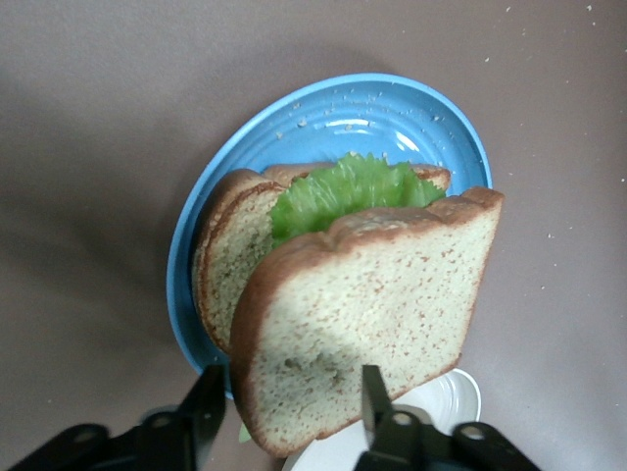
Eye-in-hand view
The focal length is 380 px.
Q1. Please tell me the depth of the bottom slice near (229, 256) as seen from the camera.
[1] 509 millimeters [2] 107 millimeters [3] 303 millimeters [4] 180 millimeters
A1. 4

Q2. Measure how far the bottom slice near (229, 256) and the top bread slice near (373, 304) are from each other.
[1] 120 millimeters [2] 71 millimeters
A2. 2

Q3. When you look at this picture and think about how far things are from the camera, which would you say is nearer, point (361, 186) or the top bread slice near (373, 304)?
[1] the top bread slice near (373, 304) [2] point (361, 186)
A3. 1

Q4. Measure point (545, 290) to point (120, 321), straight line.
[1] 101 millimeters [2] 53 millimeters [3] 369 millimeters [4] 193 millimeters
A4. 3

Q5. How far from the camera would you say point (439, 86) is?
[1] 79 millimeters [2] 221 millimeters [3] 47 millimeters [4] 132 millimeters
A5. 2

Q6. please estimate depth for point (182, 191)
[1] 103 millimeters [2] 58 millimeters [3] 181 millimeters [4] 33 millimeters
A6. 3

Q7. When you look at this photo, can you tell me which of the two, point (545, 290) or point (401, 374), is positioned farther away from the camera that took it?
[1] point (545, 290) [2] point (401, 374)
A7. 1

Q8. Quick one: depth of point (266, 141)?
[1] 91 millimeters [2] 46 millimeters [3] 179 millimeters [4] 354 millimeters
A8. 3

